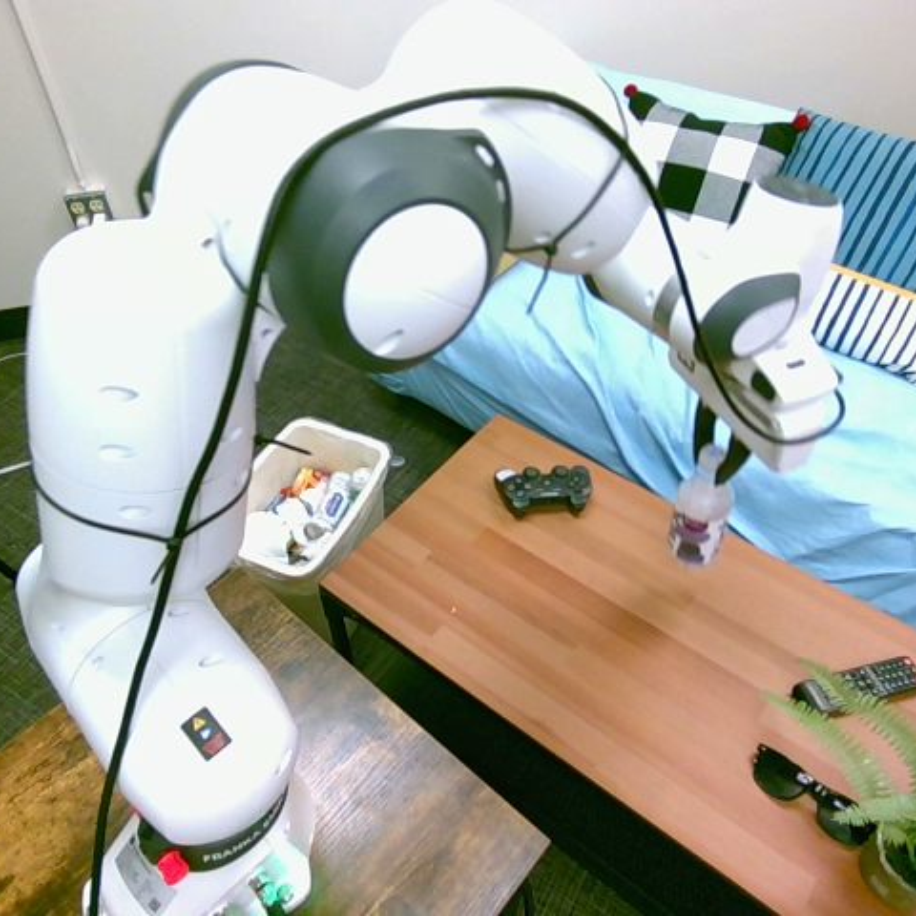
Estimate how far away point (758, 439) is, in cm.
73.3
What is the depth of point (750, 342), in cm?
61.1
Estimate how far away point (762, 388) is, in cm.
68.3
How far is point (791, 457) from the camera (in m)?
0.702
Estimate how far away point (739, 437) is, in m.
0.774
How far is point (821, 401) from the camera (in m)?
0.687
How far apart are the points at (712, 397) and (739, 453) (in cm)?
6.6
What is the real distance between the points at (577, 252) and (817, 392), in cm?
35.3
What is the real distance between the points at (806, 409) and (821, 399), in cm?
2.0
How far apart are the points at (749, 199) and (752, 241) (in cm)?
5.4
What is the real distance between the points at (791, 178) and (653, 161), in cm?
26.4
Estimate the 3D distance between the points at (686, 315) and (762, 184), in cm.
13.2
